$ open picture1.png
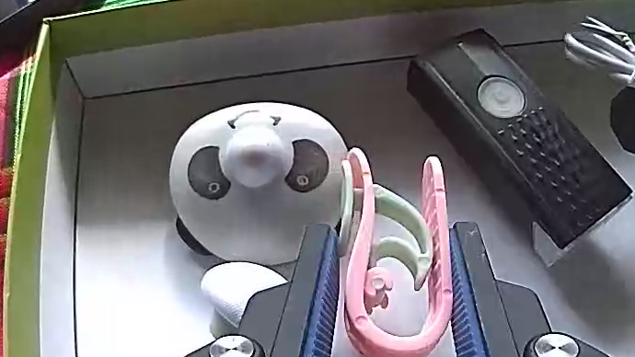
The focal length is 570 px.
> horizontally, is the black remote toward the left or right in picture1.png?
right
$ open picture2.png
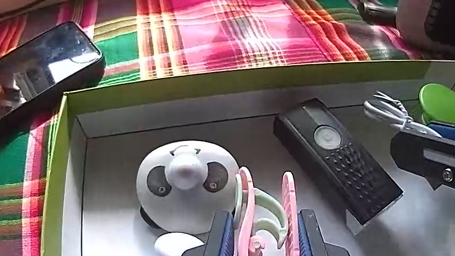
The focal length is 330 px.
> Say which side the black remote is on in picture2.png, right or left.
right
